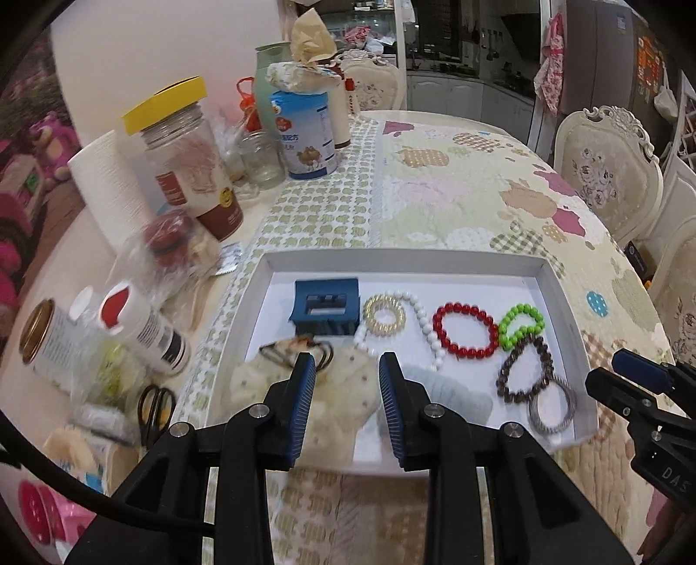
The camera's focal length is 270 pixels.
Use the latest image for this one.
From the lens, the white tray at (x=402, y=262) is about 0.287 m away.
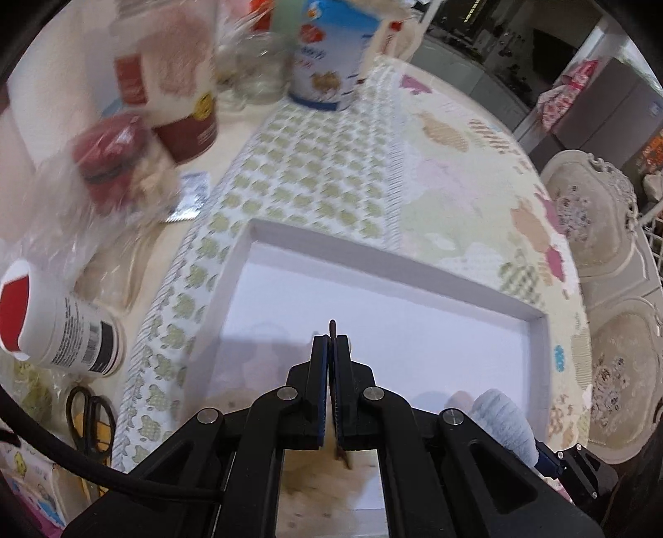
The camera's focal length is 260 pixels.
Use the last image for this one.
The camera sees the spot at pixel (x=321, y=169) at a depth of 0.255 m.
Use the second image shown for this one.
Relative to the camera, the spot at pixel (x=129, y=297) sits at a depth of 0.156 m.
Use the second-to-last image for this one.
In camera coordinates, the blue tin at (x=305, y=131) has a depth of 0.388 m.
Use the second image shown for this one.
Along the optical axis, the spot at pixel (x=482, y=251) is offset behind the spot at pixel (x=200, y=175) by 0.051 m.
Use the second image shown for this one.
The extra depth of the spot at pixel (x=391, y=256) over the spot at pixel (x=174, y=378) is 0.048 m.
